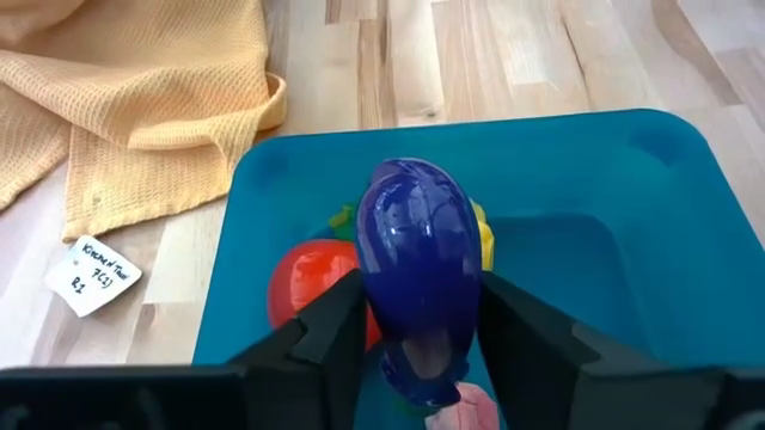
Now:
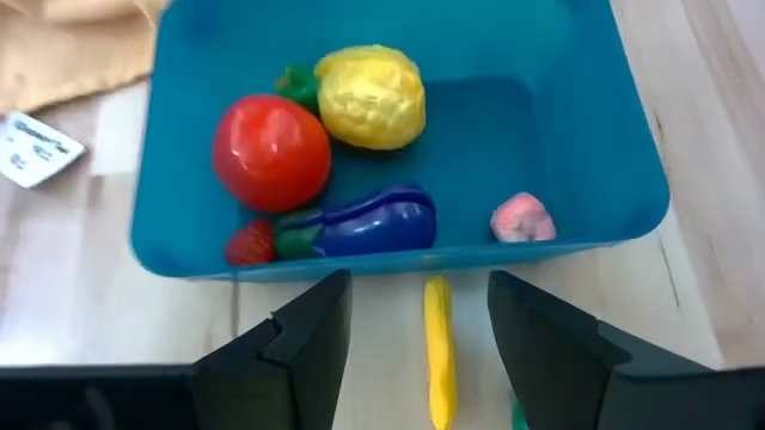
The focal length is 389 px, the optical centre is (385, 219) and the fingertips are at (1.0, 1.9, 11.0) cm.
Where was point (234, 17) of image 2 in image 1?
[306, 163]
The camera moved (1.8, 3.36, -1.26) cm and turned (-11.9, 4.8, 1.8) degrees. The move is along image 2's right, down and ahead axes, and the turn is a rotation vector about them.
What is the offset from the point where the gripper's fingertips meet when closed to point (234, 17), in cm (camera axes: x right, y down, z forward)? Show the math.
Same point in image 1: (306, 163)
Lens distortion: small
With the camera's turn undone = (306, 163) rotated by (11.9, -4.8, -1.8) degrees = (263, 78)
Shift in y = 78 - 17 = 61 px
Pixels from centre = 78 - 219 = -141 px
Depth = (focal length * move down - pixels from centre * move ahead) / shift = (389 * 3.36 - (-141) * (-1.26)) / 61 = (1307.04 - 177.66) / 61 = 1129.38 / 61 = 18.5 cm
Right of the camera: about -7.3 cm
Down from the camera: about -9.8 cm
Offset = (right, down, depth) - fingertips = (-7.3, -9.8, 18.5) - (1.0, 1.9, 11.0) = (-8.3, -11.7, 7.5) cm
Between the fingers? no
